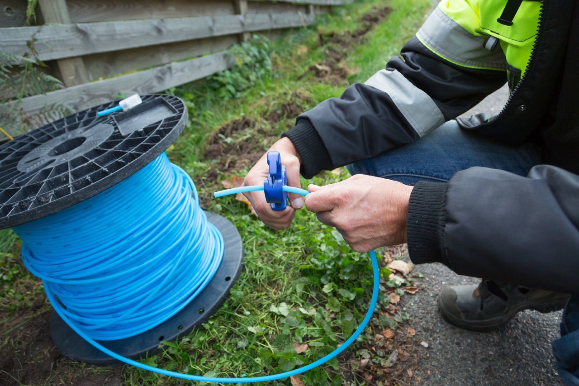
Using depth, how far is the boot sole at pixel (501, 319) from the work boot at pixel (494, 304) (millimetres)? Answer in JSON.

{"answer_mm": 33}

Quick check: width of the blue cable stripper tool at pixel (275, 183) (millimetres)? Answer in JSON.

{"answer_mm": 33}

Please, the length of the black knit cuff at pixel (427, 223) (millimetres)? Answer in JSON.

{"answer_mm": 104}

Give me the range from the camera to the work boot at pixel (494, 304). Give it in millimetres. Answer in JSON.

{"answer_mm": 773}

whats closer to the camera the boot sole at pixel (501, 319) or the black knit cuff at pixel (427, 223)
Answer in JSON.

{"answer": "black knit cuff"}

